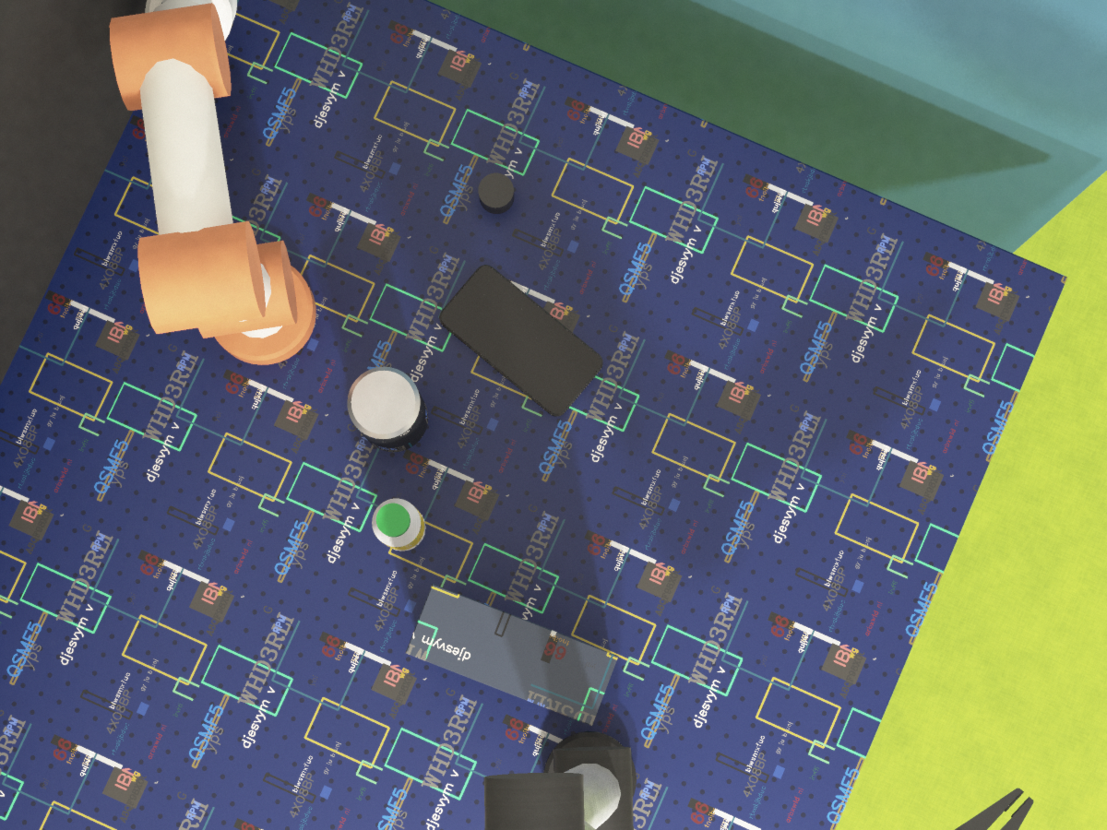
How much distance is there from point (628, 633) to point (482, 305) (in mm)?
345

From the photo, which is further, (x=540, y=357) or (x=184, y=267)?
(x=540, y=357)

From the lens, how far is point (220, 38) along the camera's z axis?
5.382 ft

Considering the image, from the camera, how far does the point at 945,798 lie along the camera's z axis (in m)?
2.731

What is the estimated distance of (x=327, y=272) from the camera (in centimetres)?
190.2

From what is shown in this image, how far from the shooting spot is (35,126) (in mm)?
1690

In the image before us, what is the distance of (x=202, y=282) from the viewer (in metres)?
1.498

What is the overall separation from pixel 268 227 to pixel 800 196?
1.705ft

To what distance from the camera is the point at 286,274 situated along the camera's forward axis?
5.763ft

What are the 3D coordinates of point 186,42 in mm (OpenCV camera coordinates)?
(-299, -303, 1592)

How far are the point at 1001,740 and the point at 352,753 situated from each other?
1220 millimetres

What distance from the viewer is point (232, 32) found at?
193.1 centimetres

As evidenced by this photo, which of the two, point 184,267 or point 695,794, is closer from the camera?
point 184,267

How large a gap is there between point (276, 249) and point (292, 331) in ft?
0.438

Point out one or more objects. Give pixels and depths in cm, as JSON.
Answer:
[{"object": "box", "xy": [512, 655], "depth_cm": 164.9}, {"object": "phone", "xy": [520, 340], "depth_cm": 188.5}]

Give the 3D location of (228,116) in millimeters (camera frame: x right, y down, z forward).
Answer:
(-320, -293, 1921)

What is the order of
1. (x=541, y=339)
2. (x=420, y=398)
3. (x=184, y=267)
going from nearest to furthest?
(x=184, y=267), (x=420, y=398), (x=541, y=339)

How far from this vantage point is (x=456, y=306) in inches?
74.37
